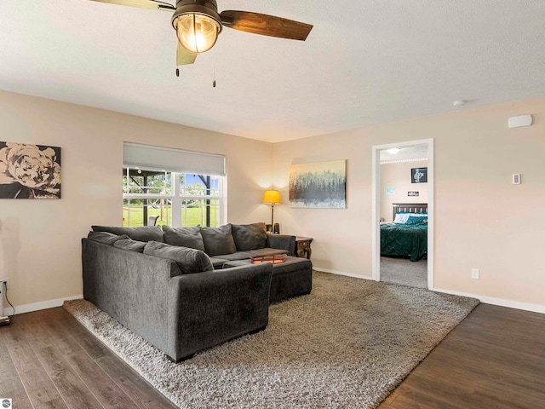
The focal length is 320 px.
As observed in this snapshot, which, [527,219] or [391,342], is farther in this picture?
[527,219]

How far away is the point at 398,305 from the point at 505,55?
269 centimetres

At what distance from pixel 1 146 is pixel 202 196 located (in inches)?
105

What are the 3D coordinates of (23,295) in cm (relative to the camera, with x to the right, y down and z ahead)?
(-280, 102, 358)

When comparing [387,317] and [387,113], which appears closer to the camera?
[387,317]

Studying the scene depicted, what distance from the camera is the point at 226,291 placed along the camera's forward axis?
2.61m

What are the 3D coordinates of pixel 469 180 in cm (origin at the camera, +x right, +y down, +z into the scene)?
(251, -31, 405)

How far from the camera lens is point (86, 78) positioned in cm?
311

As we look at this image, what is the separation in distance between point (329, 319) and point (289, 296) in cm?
75

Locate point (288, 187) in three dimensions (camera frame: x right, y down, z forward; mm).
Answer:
(304, -320, 6145)

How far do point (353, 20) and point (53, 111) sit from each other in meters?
3.55

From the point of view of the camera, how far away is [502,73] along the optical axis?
2955 mm

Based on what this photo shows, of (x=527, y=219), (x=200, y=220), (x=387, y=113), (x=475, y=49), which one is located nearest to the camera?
(x=475, y=49)

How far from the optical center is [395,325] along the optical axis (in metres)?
3.12

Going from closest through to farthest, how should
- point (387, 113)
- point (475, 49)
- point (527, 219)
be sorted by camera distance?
point (475, 49)
point (527, 219)
point (387, 113)

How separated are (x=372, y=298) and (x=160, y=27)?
3.63 metres

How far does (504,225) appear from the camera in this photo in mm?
3809

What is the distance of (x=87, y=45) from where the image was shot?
2447 mm

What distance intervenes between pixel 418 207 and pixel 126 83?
7508mm

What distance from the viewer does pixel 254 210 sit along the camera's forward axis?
6070 mm

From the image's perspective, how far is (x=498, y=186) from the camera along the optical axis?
12.6ft

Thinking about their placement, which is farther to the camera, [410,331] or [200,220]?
[200,220]

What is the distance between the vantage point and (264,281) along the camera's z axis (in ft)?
9.57
